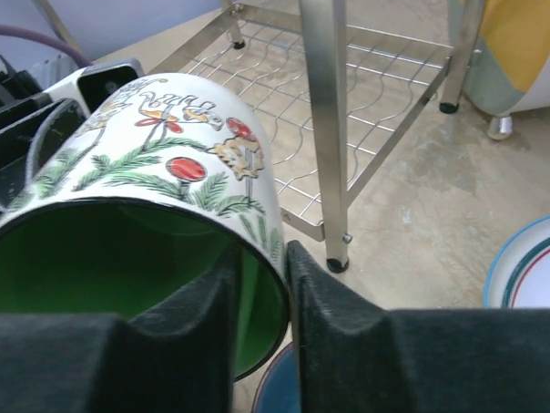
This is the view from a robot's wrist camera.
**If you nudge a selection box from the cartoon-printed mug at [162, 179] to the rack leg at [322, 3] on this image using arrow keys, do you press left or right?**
right

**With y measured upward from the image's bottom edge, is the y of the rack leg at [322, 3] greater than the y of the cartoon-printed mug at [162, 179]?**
yes

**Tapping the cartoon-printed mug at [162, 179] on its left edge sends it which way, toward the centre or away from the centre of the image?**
toward the centre

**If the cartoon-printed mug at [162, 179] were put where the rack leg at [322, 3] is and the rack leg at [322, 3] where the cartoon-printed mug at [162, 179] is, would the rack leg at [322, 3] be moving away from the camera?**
no

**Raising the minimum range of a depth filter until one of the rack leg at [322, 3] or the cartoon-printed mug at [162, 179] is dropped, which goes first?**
the cartoon-printed mug

